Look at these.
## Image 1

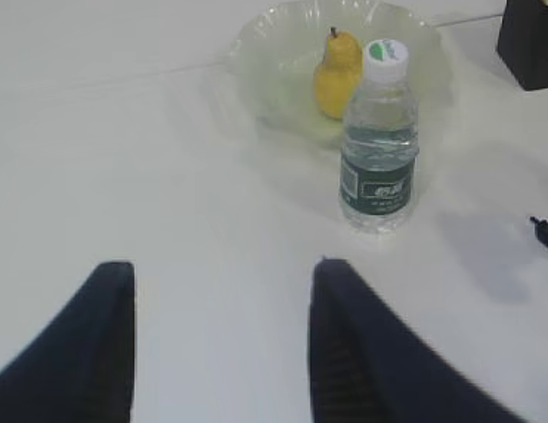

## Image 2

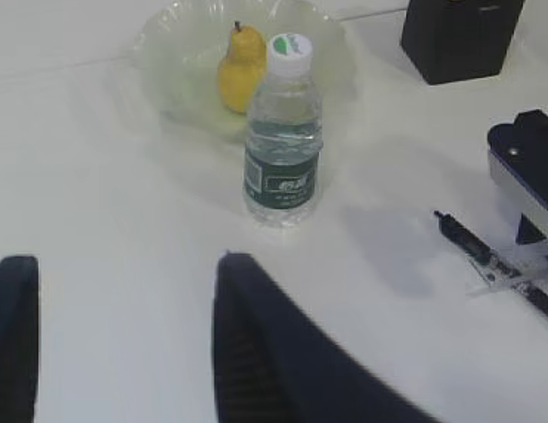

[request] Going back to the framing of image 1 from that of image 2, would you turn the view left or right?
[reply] left
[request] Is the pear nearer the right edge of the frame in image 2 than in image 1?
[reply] no
